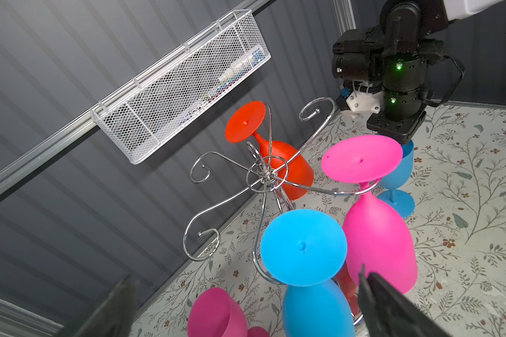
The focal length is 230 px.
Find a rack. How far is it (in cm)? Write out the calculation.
Location: (226, 54)
Endpoints: (111, 139), (256, 25)
Span in pixels = sqrt((256 - 111)^2 + (139 - 25)^2) = 184 px
Actual span ≈ 38.1 cm
Distance from the camera = focal length * actual span / span in pixels = 230 * 38.1 / 184 = 47.6 cm
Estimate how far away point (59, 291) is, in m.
0.57
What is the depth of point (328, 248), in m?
0.20
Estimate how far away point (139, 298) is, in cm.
68.5
